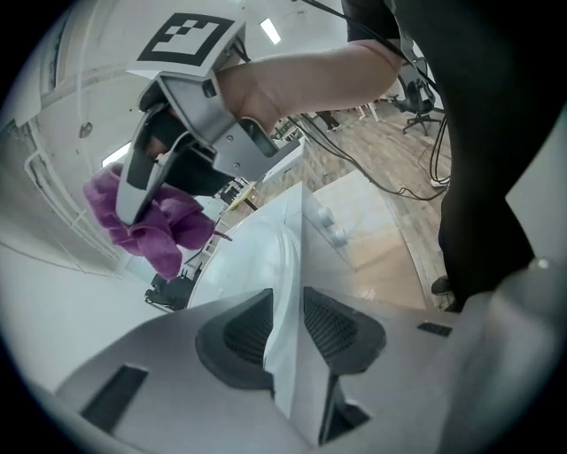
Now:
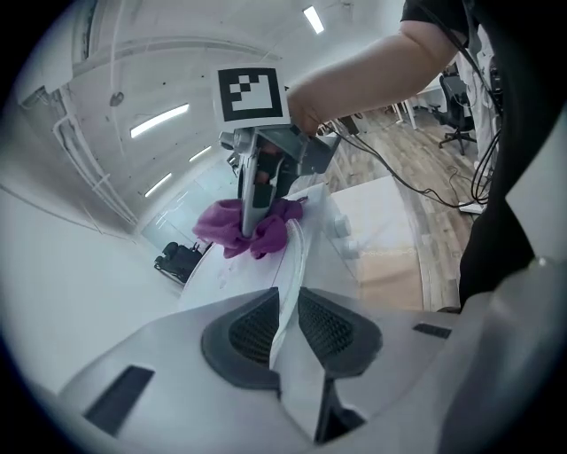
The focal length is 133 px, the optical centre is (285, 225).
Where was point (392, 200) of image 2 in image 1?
[367, 189]
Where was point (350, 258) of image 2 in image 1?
[340, 246]
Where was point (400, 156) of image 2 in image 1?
[367, 149]
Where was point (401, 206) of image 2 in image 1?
[376, 192]
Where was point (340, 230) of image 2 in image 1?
[325, 220]
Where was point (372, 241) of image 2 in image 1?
[357, 229]
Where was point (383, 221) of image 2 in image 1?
[362, 209]
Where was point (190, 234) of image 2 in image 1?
hidden
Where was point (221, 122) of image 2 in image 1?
moved
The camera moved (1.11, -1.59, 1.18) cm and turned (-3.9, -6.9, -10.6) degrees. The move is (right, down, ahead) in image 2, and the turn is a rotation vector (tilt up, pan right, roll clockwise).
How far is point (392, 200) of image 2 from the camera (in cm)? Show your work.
Match in image 1: (367, 189)
Lens distortion: too large to triangulate
Estimated depth ≈ 39.8 cm
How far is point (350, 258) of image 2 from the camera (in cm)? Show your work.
Match in image 1: (340, 246)
Lens distortion: small
With the camera's turn undone = (340, 246) rotated by (3.9, 6.9, 10.6) degrees = (355, 249)
Disparity in y = 249 - 258 = -9 px, too small to triangulate
Estimated depth ≈ 24.0 cm
